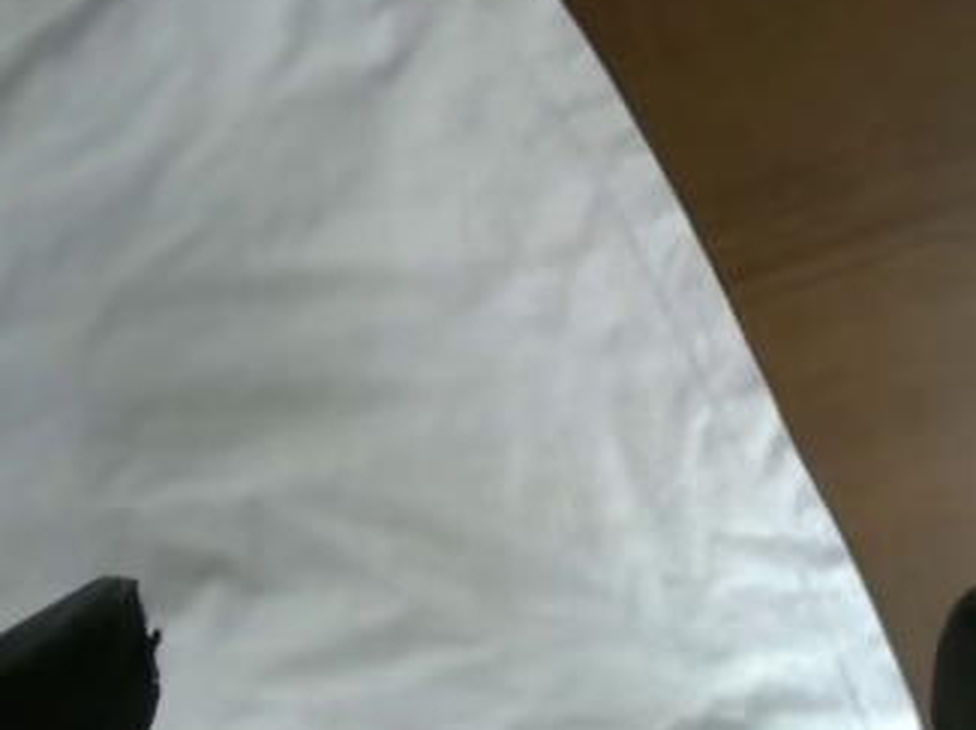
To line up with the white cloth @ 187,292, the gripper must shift left.
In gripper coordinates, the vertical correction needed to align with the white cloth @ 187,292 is 0.088 m down.
